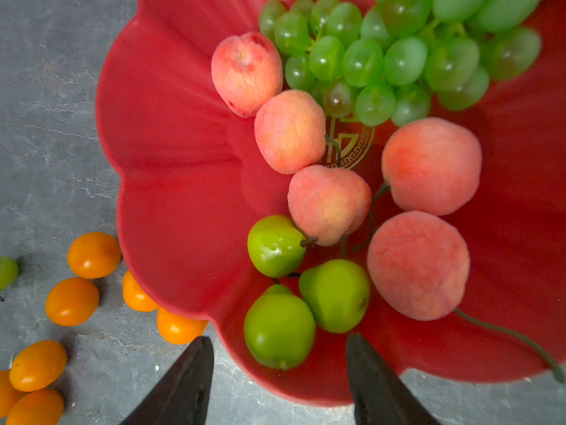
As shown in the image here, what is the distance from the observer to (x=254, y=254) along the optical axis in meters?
0.128

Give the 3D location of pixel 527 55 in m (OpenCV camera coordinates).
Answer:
(0.098, -0.059, 0.098)

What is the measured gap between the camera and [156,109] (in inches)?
5.76

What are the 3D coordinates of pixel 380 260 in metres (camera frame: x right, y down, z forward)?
(0.040, 0.018, 0.099)

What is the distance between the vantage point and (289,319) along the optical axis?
3.90 inches

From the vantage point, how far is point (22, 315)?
0.216 meters

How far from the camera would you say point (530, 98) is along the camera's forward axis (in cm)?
10.8

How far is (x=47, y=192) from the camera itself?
0.213 metres

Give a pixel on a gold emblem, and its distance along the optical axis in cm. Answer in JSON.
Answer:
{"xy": [353, 146], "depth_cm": 14.6}

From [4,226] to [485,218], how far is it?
0.383 metres

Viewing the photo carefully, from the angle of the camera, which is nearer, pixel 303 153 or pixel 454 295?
pixel 454 295

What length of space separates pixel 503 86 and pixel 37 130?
0.352 meters

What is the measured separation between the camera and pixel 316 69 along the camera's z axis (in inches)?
4.80

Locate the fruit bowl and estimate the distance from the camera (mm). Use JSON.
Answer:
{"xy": [166, 146], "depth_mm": 147}

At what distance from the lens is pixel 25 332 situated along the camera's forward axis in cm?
21.4

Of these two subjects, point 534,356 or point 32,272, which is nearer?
point 534,356

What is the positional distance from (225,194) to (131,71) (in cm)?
8.8

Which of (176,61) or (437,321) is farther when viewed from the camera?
(176,61)

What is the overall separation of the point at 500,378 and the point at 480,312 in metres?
0.021
